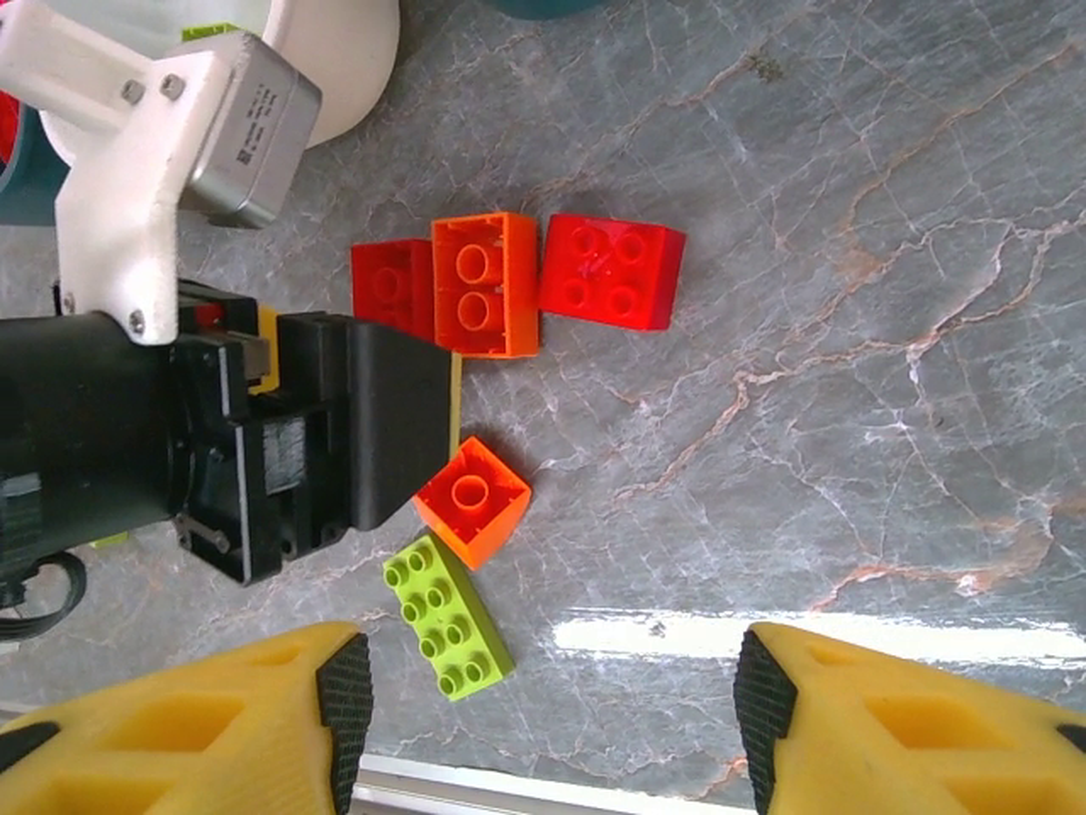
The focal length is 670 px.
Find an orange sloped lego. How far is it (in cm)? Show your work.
Pixel: (472, 501)
Edge pixels: (441, 539), (508, 467)
Size in the image = √((508 − 441)² + (539 − 467)²) = 98 px
Physical size ≈ 3.5 cm
Distance from the camera = focal length × physical size ÷ size in the image = 670 × 3.5 ÷ 98 = 23.9 cm
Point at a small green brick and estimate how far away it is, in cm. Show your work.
Pixel: (443, 607)
Edge pixels: (410, 546), (483, 689)
Size in the image = √((483 − 410)² + (689 − 546)²) = 161 px
Physical size ≈ 6.2 cm
Distance from the camera = focal length × physical size ÷ size in the image = 670 × 6.2 ÷ 161 = 25.8 cm
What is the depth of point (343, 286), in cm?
28.7
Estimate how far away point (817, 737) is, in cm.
6.7
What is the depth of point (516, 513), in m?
0.25
